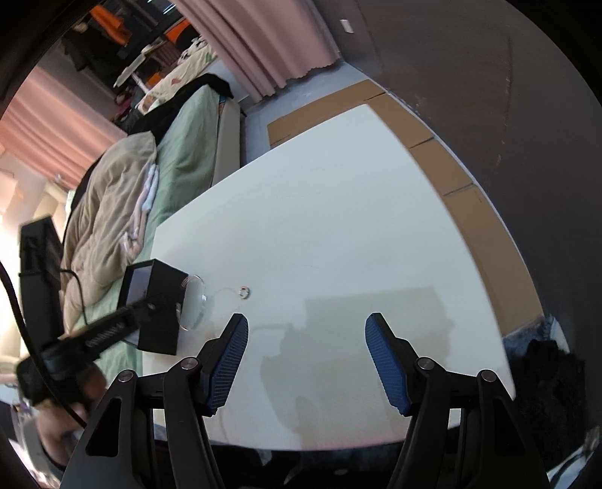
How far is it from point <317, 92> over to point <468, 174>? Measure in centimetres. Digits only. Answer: 104.4
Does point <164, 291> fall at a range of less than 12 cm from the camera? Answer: no
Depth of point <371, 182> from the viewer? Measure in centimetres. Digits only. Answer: 21.3
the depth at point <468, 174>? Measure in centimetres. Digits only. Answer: 59.0
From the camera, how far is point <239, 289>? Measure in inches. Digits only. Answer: 9.5
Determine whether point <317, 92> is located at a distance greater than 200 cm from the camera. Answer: no
